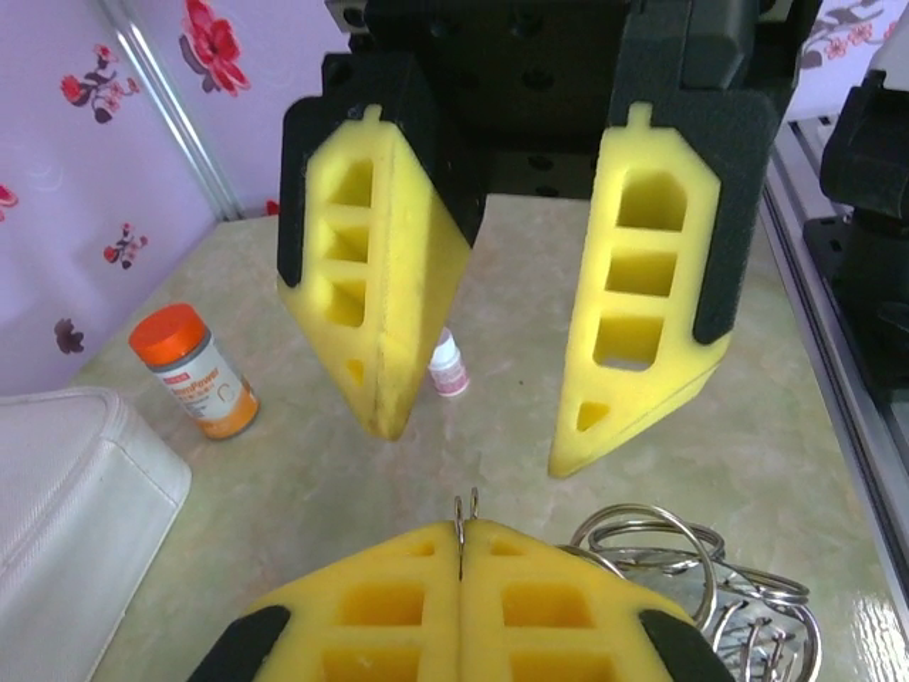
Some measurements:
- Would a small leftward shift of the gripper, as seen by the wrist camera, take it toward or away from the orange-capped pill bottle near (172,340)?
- Toward
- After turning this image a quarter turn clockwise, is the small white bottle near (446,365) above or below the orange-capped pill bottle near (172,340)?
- Below
